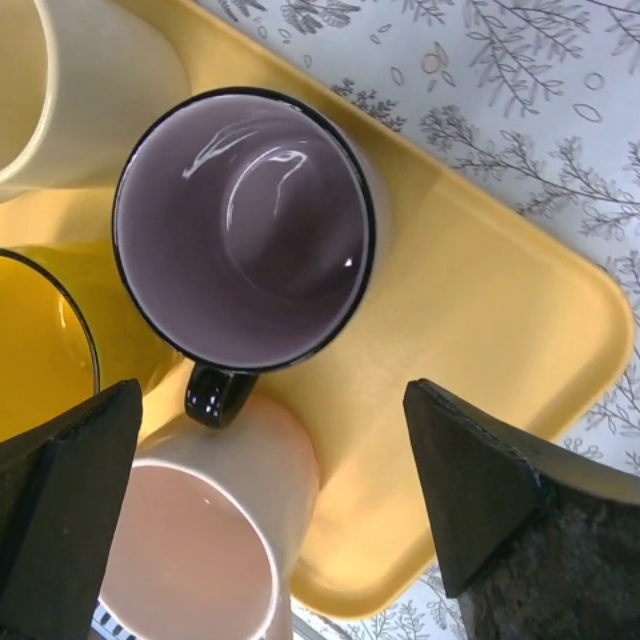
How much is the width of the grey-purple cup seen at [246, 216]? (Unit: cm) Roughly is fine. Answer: About 9 centimeters
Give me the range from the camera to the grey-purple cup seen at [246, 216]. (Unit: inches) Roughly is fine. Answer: About 10 inches
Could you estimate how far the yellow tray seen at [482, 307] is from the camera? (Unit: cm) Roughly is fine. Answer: About 23 centimeters
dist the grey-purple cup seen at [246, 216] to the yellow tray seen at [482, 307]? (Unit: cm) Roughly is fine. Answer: About 11 centimeters
